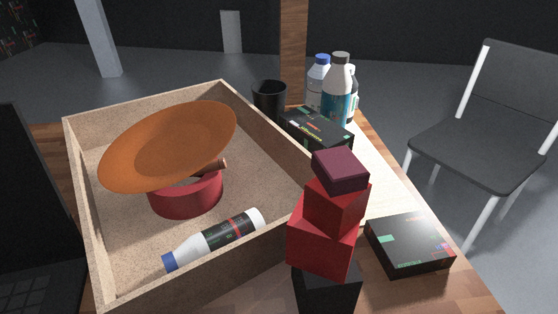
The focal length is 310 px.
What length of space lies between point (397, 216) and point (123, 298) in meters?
0.341

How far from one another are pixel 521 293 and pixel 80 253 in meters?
1.661

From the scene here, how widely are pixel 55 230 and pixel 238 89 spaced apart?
2.612 meters

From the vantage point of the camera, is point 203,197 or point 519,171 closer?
point 203,197

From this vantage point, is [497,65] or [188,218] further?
[497,65]

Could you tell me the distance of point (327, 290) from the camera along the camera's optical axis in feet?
0.969

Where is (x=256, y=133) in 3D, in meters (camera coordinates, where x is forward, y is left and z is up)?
(0.585, 0.041, 0.044)

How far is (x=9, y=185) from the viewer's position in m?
0.327

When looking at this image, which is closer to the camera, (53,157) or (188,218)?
(188,218)

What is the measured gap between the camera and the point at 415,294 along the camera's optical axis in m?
0.369

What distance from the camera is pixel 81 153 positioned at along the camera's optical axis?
1.792ft

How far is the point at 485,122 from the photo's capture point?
95.78 inches

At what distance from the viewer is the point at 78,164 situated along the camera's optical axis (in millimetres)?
457

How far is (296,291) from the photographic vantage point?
1.173ft

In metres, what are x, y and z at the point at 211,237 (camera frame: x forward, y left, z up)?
(0.375, 0.081, -0.096)

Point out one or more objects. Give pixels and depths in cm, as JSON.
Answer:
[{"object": "bottle", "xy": [213, 238], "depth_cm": 37.4}, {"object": "block", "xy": [333, 209], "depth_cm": 24.2}, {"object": "plate", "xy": [166, 147], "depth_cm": 48.9}]

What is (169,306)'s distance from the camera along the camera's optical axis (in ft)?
1.052

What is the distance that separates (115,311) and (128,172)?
220mm
